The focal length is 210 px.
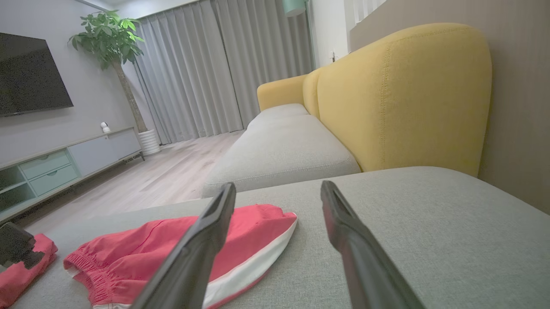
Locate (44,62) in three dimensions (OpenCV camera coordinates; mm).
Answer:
(-2438, -1155, 2094)

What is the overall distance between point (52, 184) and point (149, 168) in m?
0.883

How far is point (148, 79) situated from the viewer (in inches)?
145.22

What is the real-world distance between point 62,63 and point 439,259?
369.2 cm

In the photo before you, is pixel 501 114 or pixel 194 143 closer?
pixel 501 114

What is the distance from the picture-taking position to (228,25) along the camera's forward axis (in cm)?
335.0

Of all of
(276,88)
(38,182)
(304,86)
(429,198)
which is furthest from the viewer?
(276,88)

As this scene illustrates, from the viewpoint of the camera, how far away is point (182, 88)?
3.728 m

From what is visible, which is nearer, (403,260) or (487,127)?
(403,260)

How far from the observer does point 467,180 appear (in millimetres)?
402

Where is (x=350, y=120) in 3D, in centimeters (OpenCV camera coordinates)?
(28.0, -19.1, 78.8)

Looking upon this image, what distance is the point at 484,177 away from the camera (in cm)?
58.8

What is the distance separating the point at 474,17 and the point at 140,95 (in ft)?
14.421

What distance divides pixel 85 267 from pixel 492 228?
0.558 metres

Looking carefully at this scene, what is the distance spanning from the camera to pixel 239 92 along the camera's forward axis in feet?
12.201

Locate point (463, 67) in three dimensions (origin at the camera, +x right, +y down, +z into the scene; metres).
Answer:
(0.459, -0.255, 0.494)

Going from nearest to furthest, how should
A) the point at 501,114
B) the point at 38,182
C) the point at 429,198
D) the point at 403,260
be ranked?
1. the point at 403,260
2. the point at 429,198
3. the point at 501,114
4. the point at 38,182

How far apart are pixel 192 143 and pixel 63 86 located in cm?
170.9

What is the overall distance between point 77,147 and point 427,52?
2.823 m

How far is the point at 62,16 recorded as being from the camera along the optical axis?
7.840 ft

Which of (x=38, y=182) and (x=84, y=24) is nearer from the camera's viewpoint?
(x=38, y=182)

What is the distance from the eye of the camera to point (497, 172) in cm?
54.8

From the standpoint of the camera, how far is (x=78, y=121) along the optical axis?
249.4 centimetres
